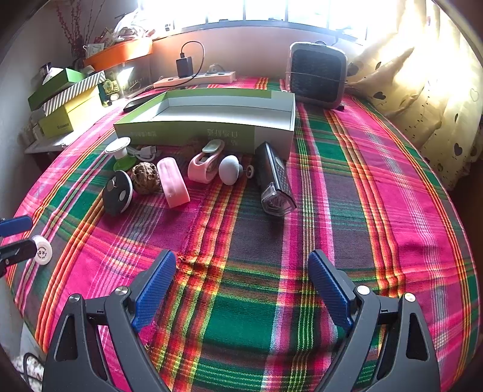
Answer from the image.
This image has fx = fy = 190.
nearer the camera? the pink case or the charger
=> The pink case, I think.
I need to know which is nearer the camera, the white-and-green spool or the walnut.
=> Looks like the walnut.
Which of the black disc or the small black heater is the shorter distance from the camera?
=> The closer one is the black disc.
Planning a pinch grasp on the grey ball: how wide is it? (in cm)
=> Just about 2.2 centimetres.
